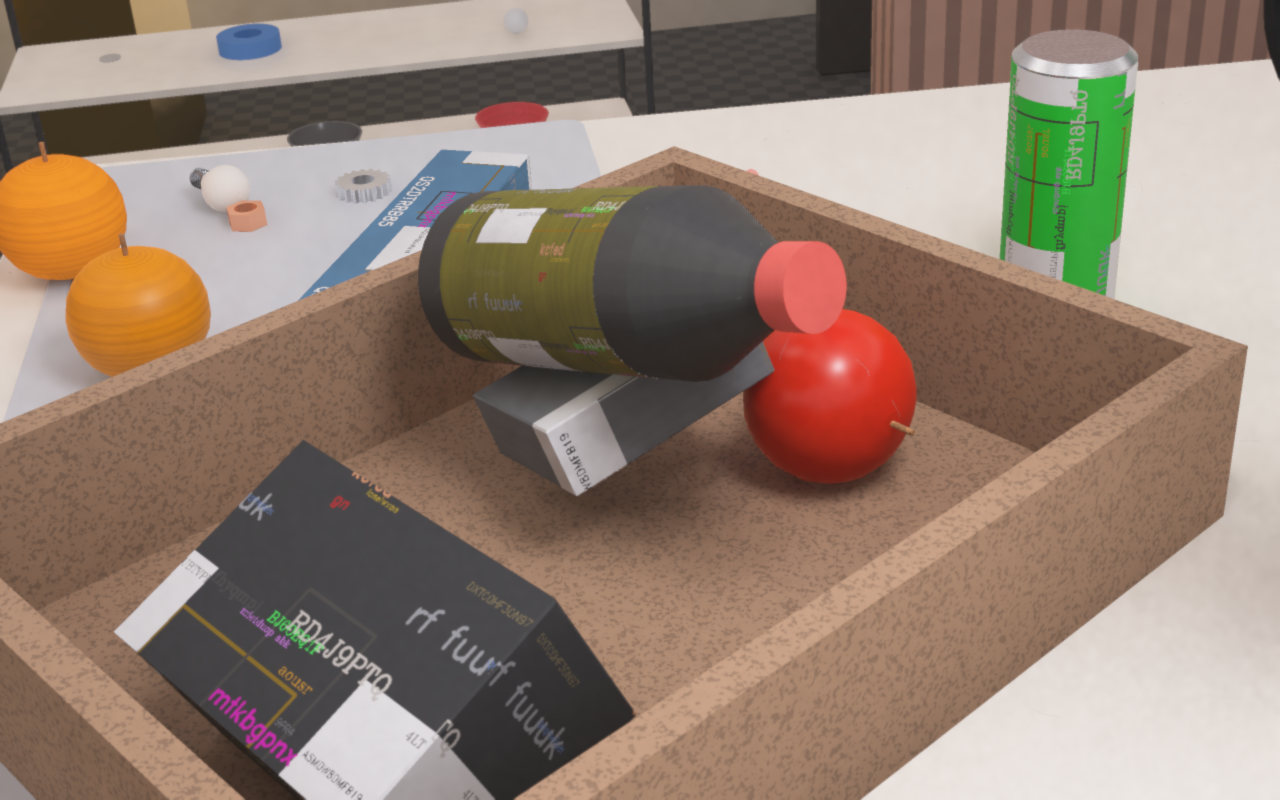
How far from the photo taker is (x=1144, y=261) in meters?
0.860

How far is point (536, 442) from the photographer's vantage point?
2.106ft

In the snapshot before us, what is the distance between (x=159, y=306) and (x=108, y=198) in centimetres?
13.9

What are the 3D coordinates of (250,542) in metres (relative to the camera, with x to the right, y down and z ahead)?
(-0.122, 0.045, 0.542)

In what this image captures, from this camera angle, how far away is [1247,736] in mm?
561

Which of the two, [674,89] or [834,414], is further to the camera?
[674,89]

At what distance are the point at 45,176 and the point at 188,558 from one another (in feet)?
1.280

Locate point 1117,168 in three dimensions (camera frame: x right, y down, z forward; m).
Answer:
(0.207, -0.100, 0.750)

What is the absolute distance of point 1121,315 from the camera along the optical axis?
65.5 centimetres

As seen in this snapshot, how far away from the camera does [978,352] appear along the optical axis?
2.333ft

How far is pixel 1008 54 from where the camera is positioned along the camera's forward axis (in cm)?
225.1

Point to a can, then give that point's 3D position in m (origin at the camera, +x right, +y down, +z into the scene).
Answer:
(1068, 156), at (0.184, -0.104, 0.740)

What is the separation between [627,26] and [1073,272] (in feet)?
4.170

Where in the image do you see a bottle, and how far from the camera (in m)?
(619, 280), 0.582 m

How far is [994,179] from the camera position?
0.956 meters

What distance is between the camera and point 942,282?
71.1 cm

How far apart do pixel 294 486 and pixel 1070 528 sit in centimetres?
25.7

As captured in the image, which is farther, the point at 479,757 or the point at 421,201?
the point at 421,201

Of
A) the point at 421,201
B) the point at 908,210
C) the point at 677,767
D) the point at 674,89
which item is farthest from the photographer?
the point at 674,89
